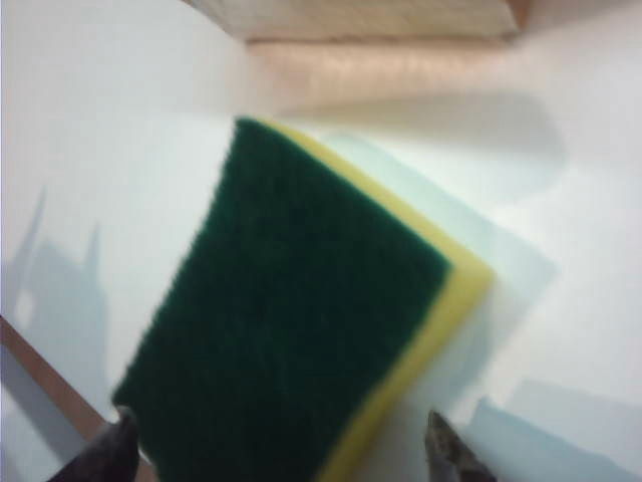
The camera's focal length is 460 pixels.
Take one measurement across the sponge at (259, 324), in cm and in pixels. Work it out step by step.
Real size: about 6.8 cm
Edges: (181, 268), (384, 414)
Size in the image = sqrt((384 - 181)^2 + (414 - 268)^2) = 250 px
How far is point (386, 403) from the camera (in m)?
0.11
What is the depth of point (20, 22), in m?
0.30
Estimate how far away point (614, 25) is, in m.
0.10
